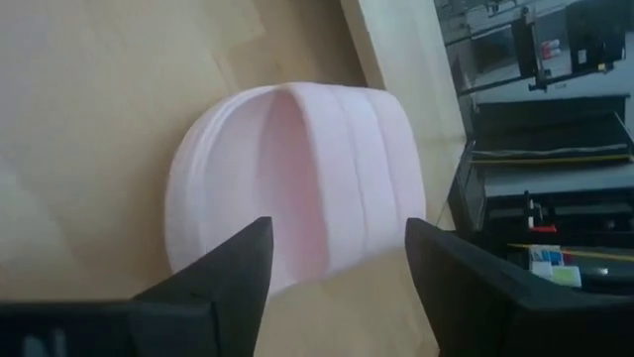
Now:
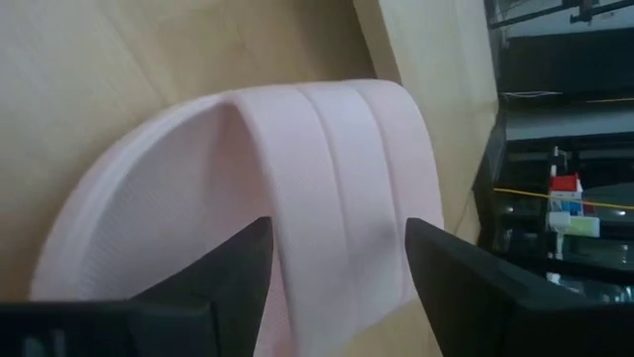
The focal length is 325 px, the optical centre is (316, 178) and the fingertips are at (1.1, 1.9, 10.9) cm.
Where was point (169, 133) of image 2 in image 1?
[242, 105]
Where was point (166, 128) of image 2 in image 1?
[240, 101]
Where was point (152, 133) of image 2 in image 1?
[231, 104]
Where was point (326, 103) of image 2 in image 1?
[347, 101]
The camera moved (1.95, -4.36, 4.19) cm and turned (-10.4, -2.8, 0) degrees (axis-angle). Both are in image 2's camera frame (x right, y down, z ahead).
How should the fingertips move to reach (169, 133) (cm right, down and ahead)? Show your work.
Same point in image 1: (242, 105)
Lens distortion: small
Without the rotation = (242, 105) rotated by (10.4, 2.8, 0) degrees = (255, 41)
Shift in y = 41 − 133 = -92 px
Pixels from centre = 41 − 178 = -137 px
Depth = (focal length × move down − pixels from centre × move ahead) / shift = (325 × (-4.36) − (-137) × 4.19) / (-92) = (-1417 − (-574.03)) / (-92) = -842.97 / (-92) = 9.2 cm
Right of the camera = (x − centre x) × depth / focal length = (169 − 316) × 9.2 / 325 = -4.2 cm
Down from the camera = (y − centre y) × depth / focal length = (133 − 178) × 9.2 / 325 = -1.3 cm
Offset = (right, down, depth) − fingertips = (-4.2, -1.3, 9.2) − (1.1, 1.9, 10.9) = (-5.3, -3.2, -1.7) cm
Between the fingers? no
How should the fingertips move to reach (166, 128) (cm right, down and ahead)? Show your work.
Same point in image 1: (240, 101)
Lens distortion: small
Without the rotation = (240, 101) rotated by (10.4, 2.8, 0) degrees = (252, 36)
Shift in y = 36 − 128 = -92 px
Pixels from centre = 36 − 178 = -142 px
Depth = (focal length × move down − pixels from centre × move ahead) / shift = (325 × (-4.36) − (-142) × 4.19) / (-92) = (-1417 − (-594.98)) / (-92) = -822.02 / (-92) = 8.9 cm
Right of the camera = (x − centre x) × depth / focal length = (166 − 316) × 8.9 / 325 = -4.1 cm
Down from the camera = (y − centre y) × depth / focal length = (128 − 178) × 8.9 / 325 = -1.4 cm
Offset = (right, down, depth) − fingertips = (-4.1, -1.4, 8.9) − (1.1, 1.9, 10.9) = (-5.2, -3.3, -2.0) cm
Between the fingers? no
